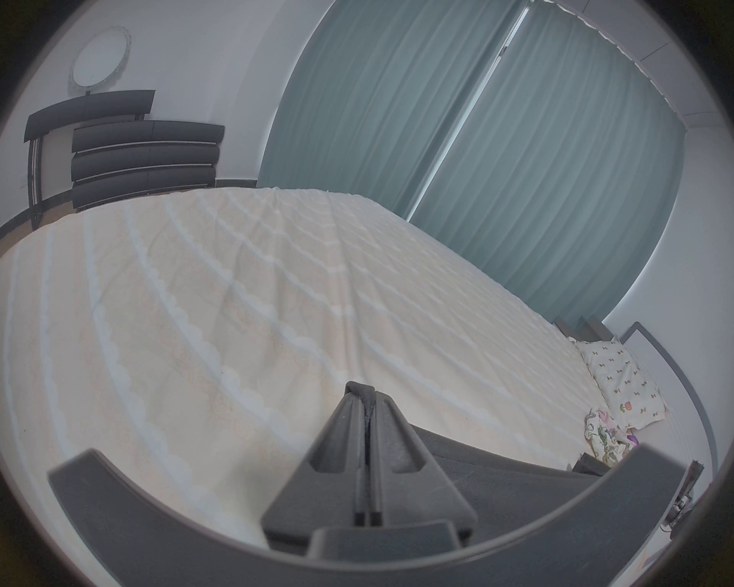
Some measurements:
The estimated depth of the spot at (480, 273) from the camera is 89.4 cm.
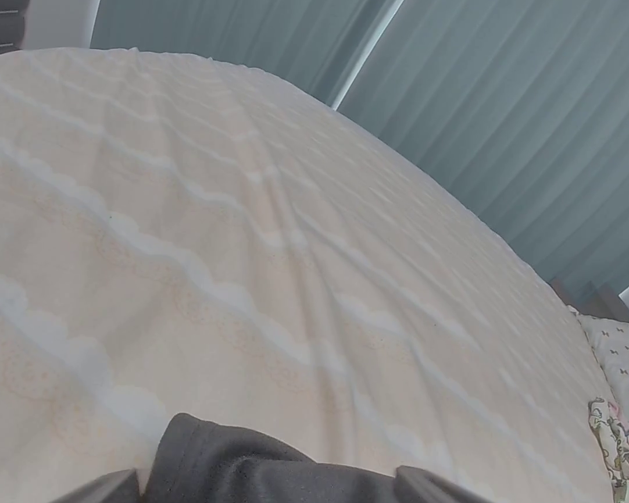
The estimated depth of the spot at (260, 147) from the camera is 32.9 cm.
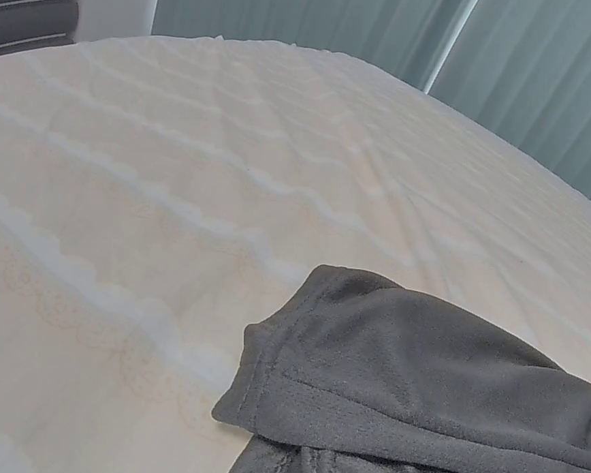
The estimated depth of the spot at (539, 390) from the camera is 13.9 cm.
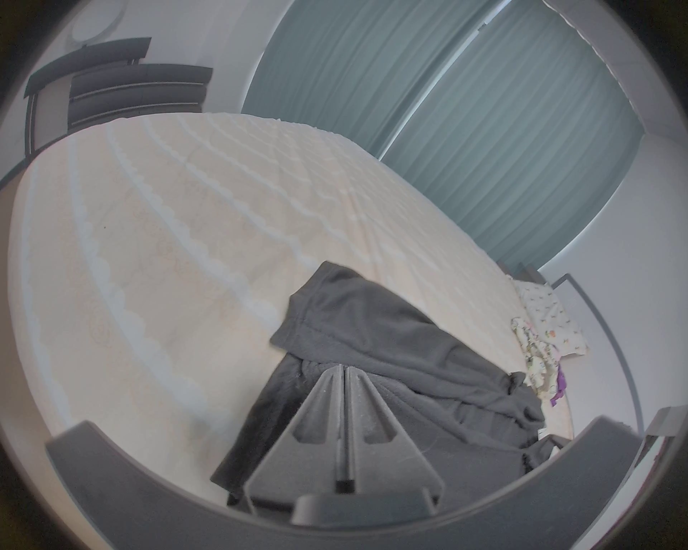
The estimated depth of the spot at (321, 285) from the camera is 16.0 cm.
